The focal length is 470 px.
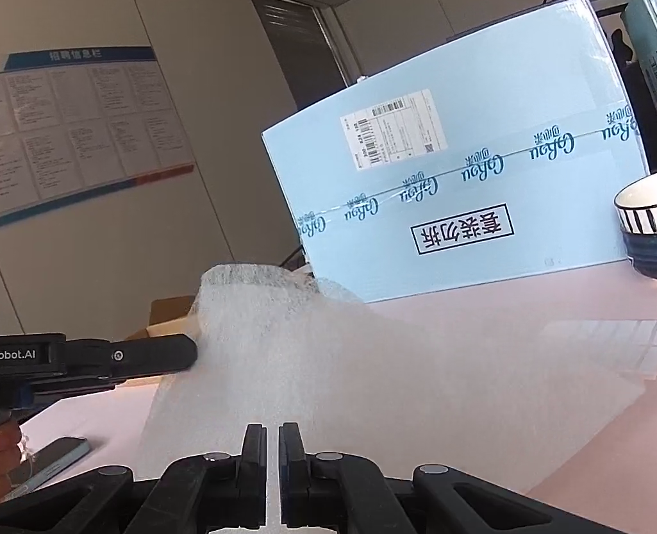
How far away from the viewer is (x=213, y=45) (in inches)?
110.01

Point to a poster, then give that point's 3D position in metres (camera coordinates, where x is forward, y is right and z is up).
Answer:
(70, 133), at (1.870, -1.125, 0.633)

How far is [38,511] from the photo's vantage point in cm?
6.4

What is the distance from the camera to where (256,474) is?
97mm

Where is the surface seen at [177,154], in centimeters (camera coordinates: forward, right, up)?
(237.8, -77.0, 60.4)

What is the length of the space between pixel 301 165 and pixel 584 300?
0.415 m

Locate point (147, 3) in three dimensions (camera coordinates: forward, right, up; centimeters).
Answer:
(239.9, -100.3, 160.5)

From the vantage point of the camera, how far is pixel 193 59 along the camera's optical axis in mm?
2611

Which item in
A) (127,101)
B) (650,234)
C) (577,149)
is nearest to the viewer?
(650,234)

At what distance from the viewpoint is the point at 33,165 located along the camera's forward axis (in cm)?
169.4

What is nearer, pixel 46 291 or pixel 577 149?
pixel 577 149

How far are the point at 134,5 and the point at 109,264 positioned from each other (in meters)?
1.578

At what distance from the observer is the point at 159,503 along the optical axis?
0.231ft

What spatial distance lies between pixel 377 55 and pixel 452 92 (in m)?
4.222

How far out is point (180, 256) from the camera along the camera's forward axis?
2.264 meters

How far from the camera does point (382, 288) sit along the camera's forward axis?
654 millimetres

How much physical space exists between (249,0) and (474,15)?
1957 mm

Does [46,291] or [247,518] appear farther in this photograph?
[46,291]
